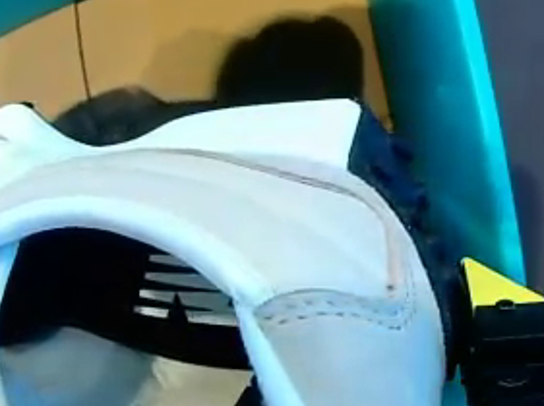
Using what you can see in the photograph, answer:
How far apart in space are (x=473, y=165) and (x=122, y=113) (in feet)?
0.751

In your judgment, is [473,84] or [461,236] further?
[461,236]

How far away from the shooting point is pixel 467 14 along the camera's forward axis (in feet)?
0.386

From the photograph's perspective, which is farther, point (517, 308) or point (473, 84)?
point (473, 84)

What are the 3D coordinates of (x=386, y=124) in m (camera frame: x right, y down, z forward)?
(0.076, -0.052, 0.260)

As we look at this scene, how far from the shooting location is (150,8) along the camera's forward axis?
0.251 m

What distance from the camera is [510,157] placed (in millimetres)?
269

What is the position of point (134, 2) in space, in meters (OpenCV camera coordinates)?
(-0.106, -0.126, 0.251)

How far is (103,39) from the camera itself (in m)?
0.259

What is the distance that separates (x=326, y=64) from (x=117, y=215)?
8.04 inches

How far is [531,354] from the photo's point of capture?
69mm

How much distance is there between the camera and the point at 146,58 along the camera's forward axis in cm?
26.1

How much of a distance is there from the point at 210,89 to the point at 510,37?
0.730ft

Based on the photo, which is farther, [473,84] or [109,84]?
[109,84]

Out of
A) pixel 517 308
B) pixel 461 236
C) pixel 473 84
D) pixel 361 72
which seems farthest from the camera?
pixel 361 72

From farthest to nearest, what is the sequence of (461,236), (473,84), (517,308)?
(461,236)
(473,84)
(517,308)

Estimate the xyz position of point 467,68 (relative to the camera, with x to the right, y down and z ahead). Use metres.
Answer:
(0.067, -0.047, 0.125)

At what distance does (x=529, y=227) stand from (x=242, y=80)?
248 mm

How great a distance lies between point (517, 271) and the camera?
5.67 inches

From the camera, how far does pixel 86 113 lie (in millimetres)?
273

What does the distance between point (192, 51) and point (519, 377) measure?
0.835 ft

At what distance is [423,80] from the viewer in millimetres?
177

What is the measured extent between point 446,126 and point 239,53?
0.491ft
